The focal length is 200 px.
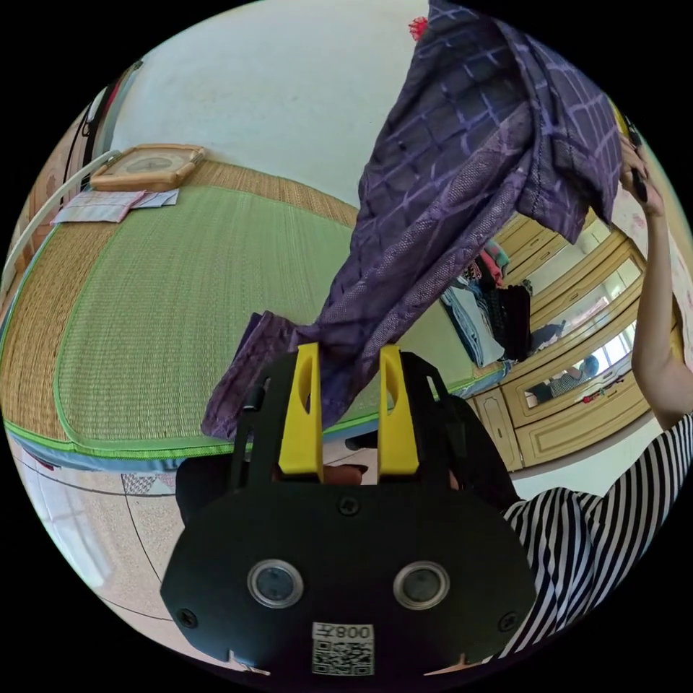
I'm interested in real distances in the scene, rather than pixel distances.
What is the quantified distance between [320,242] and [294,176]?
2.039 ft

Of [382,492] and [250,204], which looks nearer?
[382,492]

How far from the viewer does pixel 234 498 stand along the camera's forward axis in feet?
0.151

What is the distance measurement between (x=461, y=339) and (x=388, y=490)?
4.084 ft

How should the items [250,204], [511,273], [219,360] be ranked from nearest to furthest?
[219,360] → [250,204] → [511,273]

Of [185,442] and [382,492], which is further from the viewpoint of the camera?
[185,442]

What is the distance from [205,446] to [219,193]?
87.2cm

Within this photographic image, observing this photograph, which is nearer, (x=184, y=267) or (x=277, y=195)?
(x=184, y=267)

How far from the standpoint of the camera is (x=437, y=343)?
89.5 cm

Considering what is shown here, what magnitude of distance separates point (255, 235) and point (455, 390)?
3.179ft

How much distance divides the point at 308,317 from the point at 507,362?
1.968m

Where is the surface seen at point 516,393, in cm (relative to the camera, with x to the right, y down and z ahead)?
(176.2, 43.4, 170.2)

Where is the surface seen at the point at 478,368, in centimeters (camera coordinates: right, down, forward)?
(76.7, 9.4, 107.8)

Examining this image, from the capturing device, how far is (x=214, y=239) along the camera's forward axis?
1.502ft

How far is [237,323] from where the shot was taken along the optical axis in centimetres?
40.5

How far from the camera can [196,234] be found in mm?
427

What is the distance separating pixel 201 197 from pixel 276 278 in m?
0.496

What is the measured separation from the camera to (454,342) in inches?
40.52

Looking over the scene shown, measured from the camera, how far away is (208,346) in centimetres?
34.6

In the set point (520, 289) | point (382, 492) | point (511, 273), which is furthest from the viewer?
point (511, 273)

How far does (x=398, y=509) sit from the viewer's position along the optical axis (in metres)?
0.046

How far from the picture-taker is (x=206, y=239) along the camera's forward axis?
44.1cm

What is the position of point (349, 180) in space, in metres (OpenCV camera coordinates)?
(-0.005, -1.084, 1.004)
